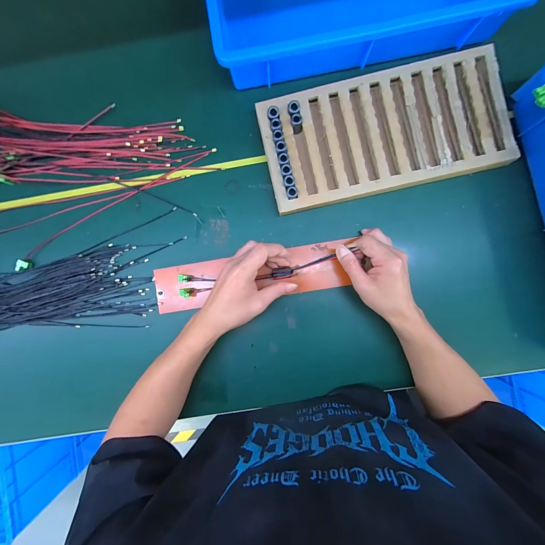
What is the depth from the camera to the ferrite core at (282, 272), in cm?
38.1
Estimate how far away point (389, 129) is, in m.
0.371
